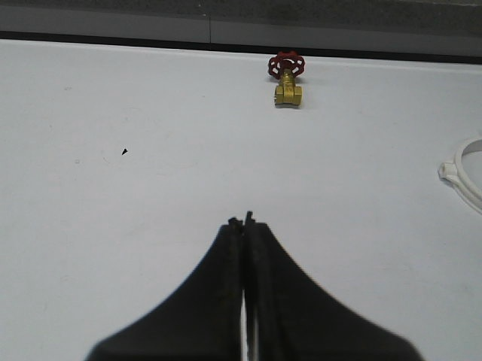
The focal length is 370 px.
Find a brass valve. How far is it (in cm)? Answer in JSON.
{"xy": [287, 65], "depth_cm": 51.4}
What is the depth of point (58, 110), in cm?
46.9
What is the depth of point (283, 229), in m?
0.369
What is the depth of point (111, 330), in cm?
29.4
